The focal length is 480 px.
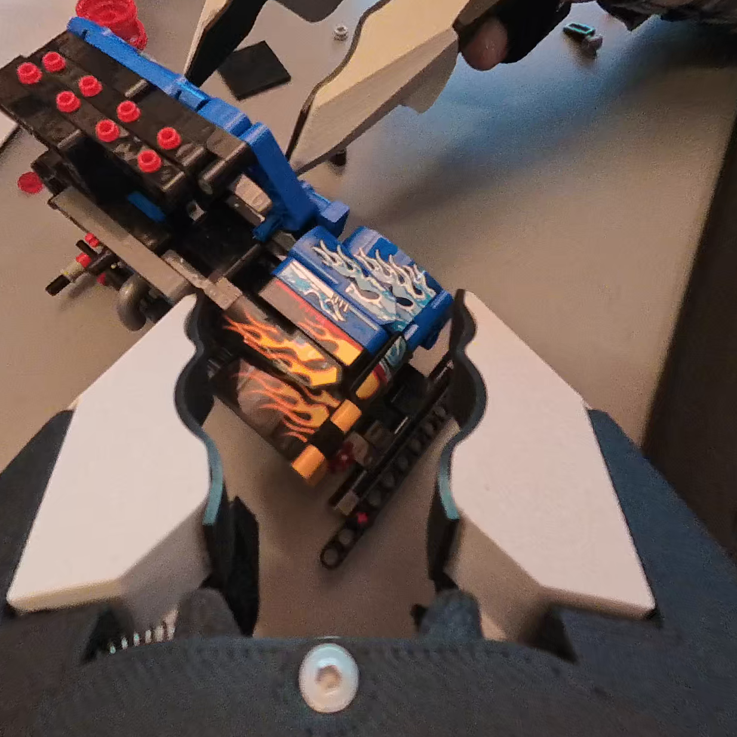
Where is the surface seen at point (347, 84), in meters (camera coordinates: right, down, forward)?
(-0.006, -0.085, 0.138)

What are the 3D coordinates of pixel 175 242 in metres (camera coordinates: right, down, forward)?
(-0.059, -0.039, 0.141)

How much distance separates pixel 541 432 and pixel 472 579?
0.094 ft

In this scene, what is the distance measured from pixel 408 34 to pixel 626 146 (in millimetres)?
166

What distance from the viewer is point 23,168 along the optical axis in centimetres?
22.0

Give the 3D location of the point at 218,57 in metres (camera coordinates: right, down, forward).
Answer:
(-0.051, -0.106, 0.154)

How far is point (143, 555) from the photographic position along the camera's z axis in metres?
0.06

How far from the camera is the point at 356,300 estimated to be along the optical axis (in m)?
0.14

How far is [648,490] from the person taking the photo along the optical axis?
7.8 centimetres

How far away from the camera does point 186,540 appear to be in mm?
67

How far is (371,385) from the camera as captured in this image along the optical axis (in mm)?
138

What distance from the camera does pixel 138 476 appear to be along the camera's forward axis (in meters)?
0.07

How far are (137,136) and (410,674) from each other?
13.6cm

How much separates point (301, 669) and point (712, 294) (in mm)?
224

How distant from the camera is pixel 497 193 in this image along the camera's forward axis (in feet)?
0.77

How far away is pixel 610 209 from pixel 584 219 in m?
0.01

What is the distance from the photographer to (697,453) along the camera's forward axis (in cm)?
17.8
